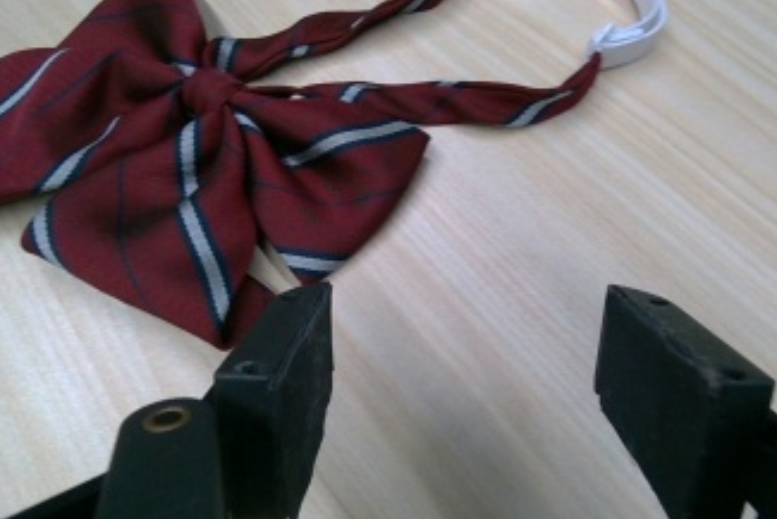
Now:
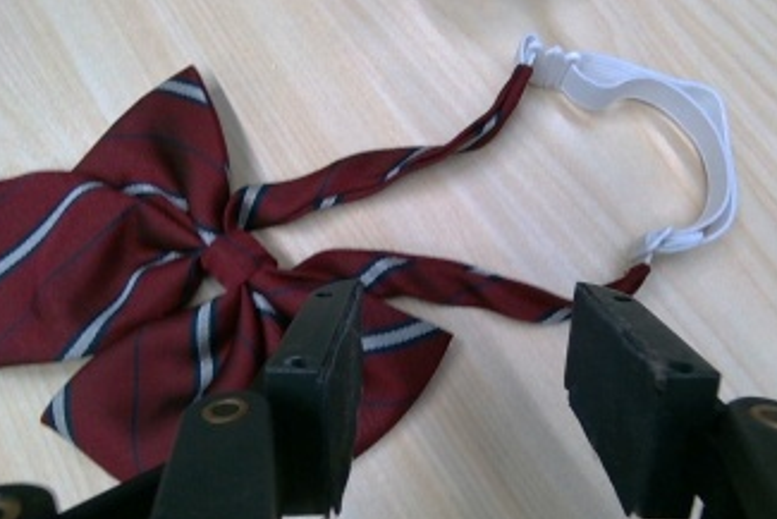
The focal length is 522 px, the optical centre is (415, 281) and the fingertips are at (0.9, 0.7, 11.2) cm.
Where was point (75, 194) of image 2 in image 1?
[55, 57]
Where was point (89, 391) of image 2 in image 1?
[72, 212]
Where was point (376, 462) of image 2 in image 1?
[371, 266]
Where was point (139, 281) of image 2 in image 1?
[120, 120]
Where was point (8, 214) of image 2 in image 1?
out of view
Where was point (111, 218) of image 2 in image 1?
[91, 67]
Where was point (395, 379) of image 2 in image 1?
[379, 170]
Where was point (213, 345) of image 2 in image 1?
[198, 167]
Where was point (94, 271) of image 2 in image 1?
[74, 114]
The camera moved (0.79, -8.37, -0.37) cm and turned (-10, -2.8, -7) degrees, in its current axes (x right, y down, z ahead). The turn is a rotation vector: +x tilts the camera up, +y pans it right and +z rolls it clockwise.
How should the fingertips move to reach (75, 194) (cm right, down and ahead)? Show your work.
In image 1: (55, 57)
Lens distortion: small
Corrected for the turn = (55, 57) rotated by (10, 2.8, 7) degrees = (94, -97)
Disparity in y = -97 - 194 = -291 px
Pixels from centre = -97 - 281 = -378 px
Depth = (focal length * move down - pixels from centre * move ahead) / disparity = (522 * (-8.37) - (-378) * (-0.37)) / (-291) = (-4369.14 - 139.86) / (-291) = -4509 / (-291) = 15.5 cm
Right of the camera = (x - centre x) * depth / focal length = (75 - 415) * 15.5 / 522 = -10.1 cm
Down from the camera = (y - centre y) * depth / focal length = (194 - 281) * 15.5 / 522 = -2.6 cm
From the fingertips = (right, down, depth) - fingertips = (-10.1, -2.6, 15.5) - (0.9, 0.7, 11.2) = (-11.0, -3.3, 4.3) cm
Between the fingers? no
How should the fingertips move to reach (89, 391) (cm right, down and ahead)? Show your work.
In image 1: (72, 212)
Lens distortion: small
Corrected for the turn = (72, 212) rotated by (10, 2.8, 7) degrees = (109, 79)
Disparity in y = 79 - 391 = -312 px
Pixels from centre = 79 - 281 = -202 px
Depth = (focal length * move down - pixels from centre * move ahead) / disparity = (522 * (-8.37) - (-202) * (-0.37)) / (-312) = (-4369.14 - 74.74) / (-312) = -4443.88 / (-312) = 14.2 cm
Right of the camera = (x - centre x) * depth / focal length = (89 - 415) * 14.2 / 522 = -8.9 cm
Down from the camera = (y - centre y) * depth / focal length = (391 - 281) * 14.2 / 522 = 3.0 cm
From the fingertips = (right, down, depth) - fingertips = (-8.9, 3.0, 14.2) - (0.9, 0.7, 11.2) = (-9.8, 2.3, 3.0) cm
Between the fingers? no
